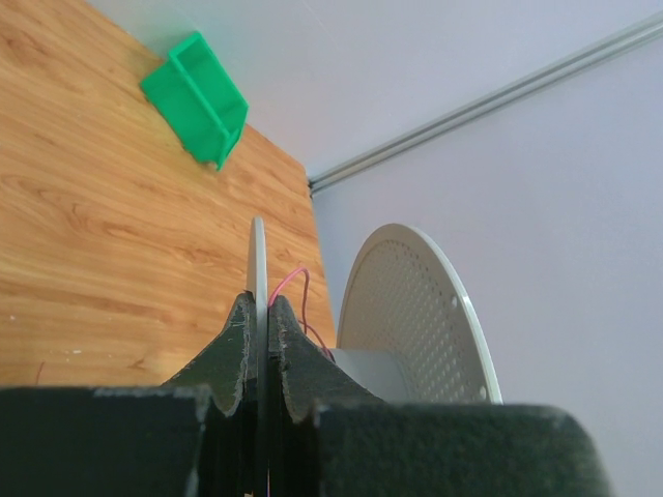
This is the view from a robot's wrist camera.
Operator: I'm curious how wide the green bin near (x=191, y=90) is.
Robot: 15.0 cm
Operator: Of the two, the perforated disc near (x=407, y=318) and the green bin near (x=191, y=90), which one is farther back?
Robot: the green bin
